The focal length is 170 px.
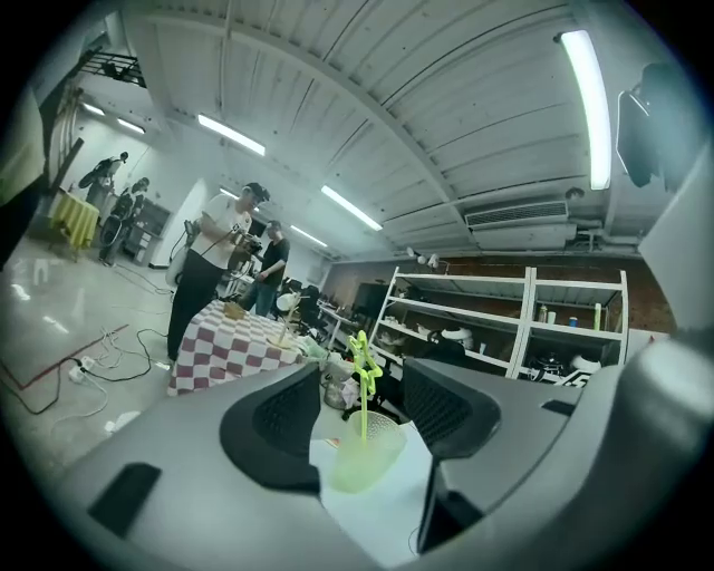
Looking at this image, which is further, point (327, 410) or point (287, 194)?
point (287, 194)

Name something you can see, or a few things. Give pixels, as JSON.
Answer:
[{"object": "stick", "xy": [364, 404]}]

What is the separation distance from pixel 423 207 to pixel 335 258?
3.846 metres

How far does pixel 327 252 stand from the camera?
5.778 meters

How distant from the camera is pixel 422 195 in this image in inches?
90.49

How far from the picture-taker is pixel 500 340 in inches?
69.02

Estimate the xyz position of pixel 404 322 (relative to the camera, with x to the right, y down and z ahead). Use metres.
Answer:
(0.888, 0.758, 3.099)

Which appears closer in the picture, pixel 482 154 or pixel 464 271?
pixel 482 154

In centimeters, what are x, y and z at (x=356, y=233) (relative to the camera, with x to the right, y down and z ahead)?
(-2.9, -129.1, 431.0)

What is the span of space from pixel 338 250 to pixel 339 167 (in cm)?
339.8

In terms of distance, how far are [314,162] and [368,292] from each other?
276.8 centimetres

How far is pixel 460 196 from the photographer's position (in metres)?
1.983

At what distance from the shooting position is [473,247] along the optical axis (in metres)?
2.605

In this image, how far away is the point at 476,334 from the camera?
6.630ft

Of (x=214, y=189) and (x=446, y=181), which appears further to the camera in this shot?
(x=214, y=189)

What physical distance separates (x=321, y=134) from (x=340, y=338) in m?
4.244

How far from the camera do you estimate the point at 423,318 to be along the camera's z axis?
2834mm

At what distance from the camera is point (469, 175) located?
161.4cm
